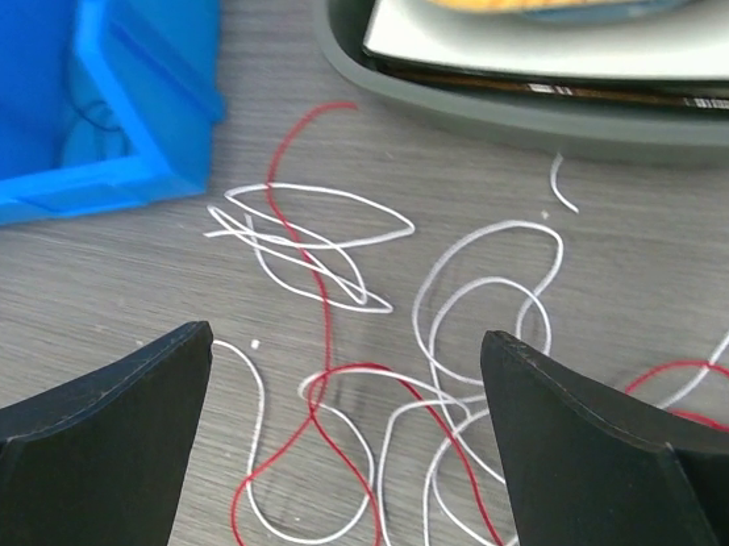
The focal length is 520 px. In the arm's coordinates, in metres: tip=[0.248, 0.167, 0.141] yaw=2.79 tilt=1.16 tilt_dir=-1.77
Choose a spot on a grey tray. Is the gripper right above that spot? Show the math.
Grey tray: pixel (575, 129)
Where the gripper would land: (426, 377)
Error right in the picture ~ 0.075 m
Error up in the picture ~ 0.091 m
Picture right, in the arm's axes = (cos(yaw), sin(yaw)) = (cos(2.79), sin(2.79)) = (-0.939, 0.344)
Picture up, in the arm's axes = (-sin(yaw), cos(yaw)) = (-0.344, -0.939)
Move = error right * picture right + error up * picture up = 0.075 * (-0.939, 0.344) + 0.091 * (-0.344, -0.939) = (-0.102, -0.060) m
New position = tip + move = (0.248, 0.167) + (-0.102, -0.060) = (0.146, 0.107) m
Length of the move = sqrt((-0.102)**2 + (-0.060)**2) = 0.118 m
Lined up (within 0.02 m)? 0.118 >= 0.02, so no
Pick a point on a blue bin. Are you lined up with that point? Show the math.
Blue bin: pixel (78, 103)
Where the gripper would land: (426, 377)
Error right in the picture ~ -0.247 m
Error up in the picture ~ 0.201 m
Picture right, in the arm's axes = (cos(yaw), sin(yaw)) = (cos(2.79), sin(2.79)) = (-0.939, 0.344)
Picture up, in the arm's axes = (-sin(yaw), cos(yaw)) = (-0.344, -0.939)
Move = error right * picture right + error up * picture up = -0.247 * (-0.939, 0.344) + 0.201 * (-0.344, -0.939) = (0.163, -0.274) m
New position = tip + move = (0.248, 0.167) + (0.163, -0.274) = (0.411, -0.107) m
Length of the move = sqrt(0.163**2 + (-0.274)**2) = 0.319 m
Lined up (within 0.02 m)? 0.319 >= 0.02, so no
